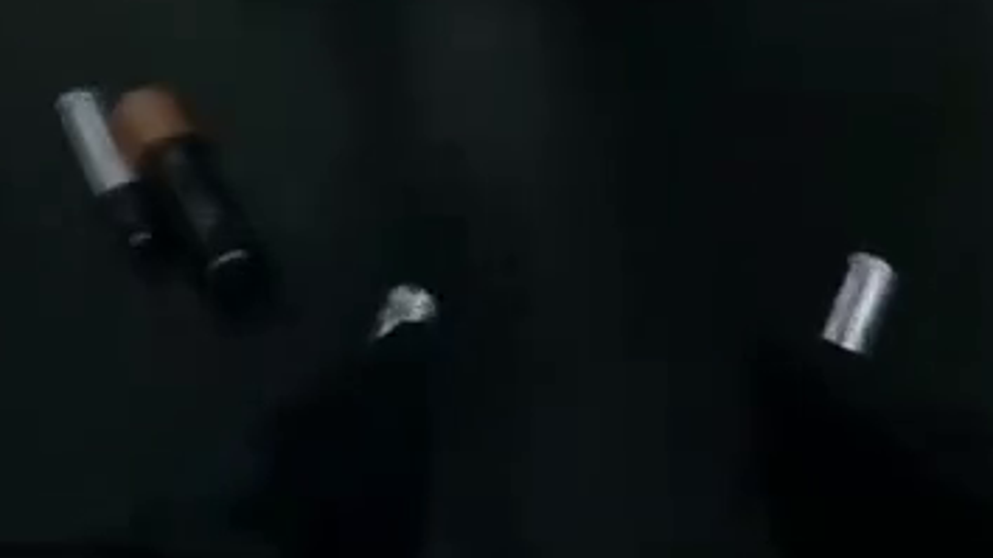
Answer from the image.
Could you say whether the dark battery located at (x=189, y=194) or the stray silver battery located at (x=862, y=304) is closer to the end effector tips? stray silver battery
